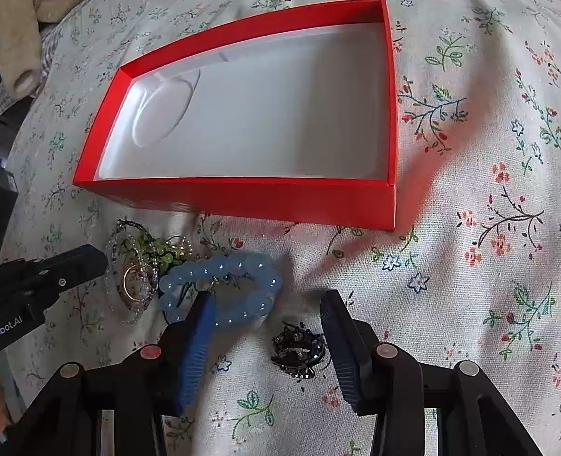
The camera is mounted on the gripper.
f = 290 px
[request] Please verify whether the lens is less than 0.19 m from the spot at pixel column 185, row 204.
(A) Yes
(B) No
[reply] (A) Yes
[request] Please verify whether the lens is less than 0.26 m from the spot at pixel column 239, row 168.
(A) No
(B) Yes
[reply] (B) Yes
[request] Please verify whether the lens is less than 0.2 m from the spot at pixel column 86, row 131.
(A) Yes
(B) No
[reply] (B) No
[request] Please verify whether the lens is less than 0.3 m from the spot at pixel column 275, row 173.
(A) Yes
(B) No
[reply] (A) Yes
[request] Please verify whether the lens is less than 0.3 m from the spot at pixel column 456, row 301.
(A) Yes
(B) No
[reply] (A) Yes
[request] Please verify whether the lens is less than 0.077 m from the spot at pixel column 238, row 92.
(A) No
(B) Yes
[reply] (A) No
